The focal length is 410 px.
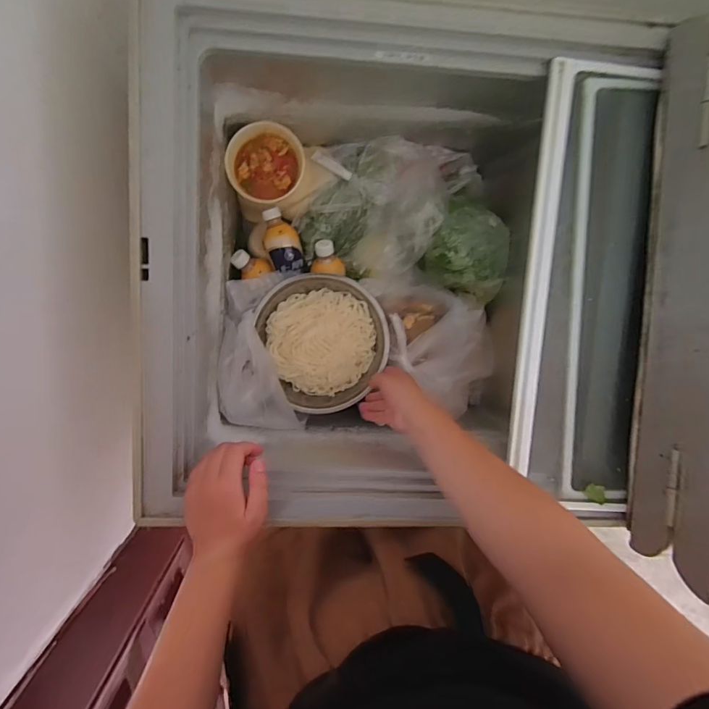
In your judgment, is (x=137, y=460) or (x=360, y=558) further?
(x=360, y=558)

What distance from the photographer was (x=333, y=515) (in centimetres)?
48.8

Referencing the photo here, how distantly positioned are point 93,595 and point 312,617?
1.306 ft

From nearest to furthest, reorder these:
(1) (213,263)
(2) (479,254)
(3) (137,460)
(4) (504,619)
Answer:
(4) (504,619) < (3) (137,460) < (1) (213,263) < (2) (479,254)

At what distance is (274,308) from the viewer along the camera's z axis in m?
0.688

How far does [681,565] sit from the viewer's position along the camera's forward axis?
45.8cm

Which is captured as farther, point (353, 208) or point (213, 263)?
point (353, 208)

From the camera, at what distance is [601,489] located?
52.7 cm

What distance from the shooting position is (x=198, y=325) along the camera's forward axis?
48.2 cm

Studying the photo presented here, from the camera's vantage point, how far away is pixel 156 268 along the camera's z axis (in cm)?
41.8

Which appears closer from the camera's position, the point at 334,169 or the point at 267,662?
the point at 267,662

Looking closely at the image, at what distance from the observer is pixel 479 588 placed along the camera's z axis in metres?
0.412

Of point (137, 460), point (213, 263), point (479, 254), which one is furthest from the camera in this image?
point (479, 254)

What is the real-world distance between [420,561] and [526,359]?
9.82 inches

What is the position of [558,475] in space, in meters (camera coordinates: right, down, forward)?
(0.243, 0.144, 0.523)

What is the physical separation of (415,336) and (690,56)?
1.411 feet

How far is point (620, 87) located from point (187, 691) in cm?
72.9

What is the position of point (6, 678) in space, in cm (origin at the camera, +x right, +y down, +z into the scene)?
(-36.3, 33.5, 41.3)

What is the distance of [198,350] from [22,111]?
11.38 inches

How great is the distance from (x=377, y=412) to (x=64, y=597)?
18.73 inches

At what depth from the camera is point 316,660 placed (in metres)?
0.382

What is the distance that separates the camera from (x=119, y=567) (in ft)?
2.165

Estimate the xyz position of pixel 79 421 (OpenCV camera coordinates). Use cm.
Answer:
(-34.7, 8.4, 49.5)
